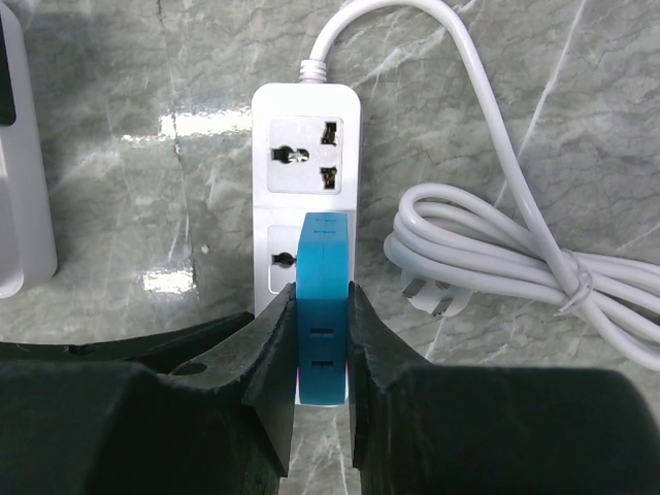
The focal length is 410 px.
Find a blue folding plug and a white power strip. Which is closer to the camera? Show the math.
Blue folding plug: at (322, 265), depth ≈ 13.0 cm
White power strip: at (305, 124), depth ≈ 17.9 cm
Depths: 13.0 < 17.9
Closer: blue folding plug
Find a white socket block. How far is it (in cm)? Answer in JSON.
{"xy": [28, 258], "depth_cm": 21.4}
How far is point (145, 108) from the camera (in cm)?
21.4
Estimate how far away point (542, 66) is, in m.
0.193
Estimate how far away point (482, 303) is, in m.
0.222
